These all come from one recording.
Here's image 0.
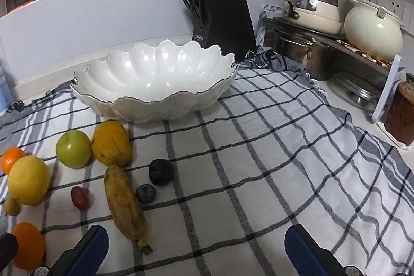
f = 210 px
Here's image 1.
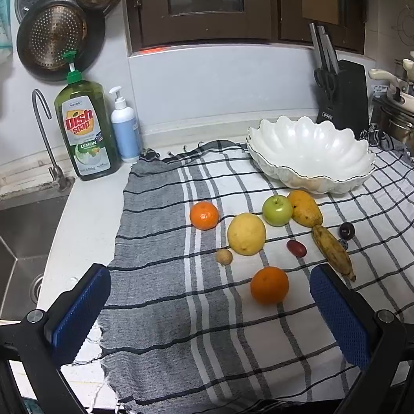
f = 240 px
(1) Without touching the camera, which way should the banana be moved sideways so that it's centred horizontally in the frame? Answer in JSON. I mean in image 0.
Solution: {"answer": "right"}
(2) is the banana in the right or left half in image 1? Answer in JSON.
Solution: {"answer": "right"}
